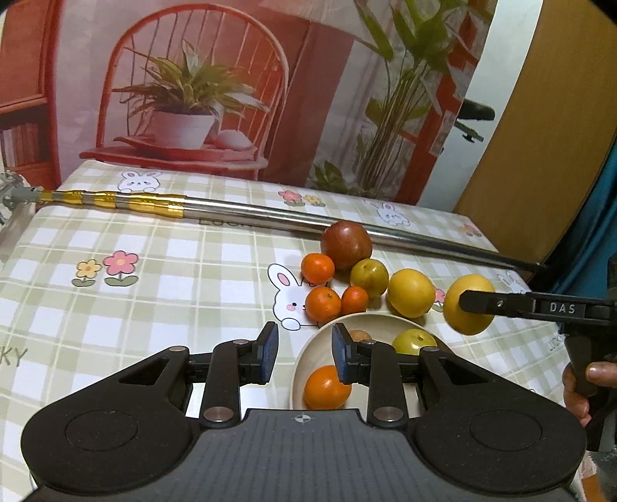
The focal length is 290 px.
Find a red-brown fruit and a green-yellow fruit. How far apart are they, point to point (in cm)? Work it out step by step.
Red-brown fruit: pixel (346, 245), depth ≈ 33.0 cm
Green-yellow fruit: pixel (368, 276), depth ≈ 31.3 cm
Offset in the image plane ≈ 4.1 cm
Depth offset = 33.0 − 31.3 = 1.7 cm
Straight-line distance = √(offset in the image plane² + depth offset²) = √(4.1² + 1.7²) = 4.4 cm
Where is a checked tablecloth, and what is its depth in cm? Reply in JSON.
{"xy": [173, 277], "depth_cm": 27.9}
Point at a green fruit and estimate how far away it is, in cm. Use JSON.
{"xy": [415, 342], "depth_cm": 24.7}
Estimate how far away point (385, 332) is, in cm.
28.4
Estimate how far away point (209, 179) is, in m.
0.46
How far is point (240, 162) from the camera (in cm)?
64.5
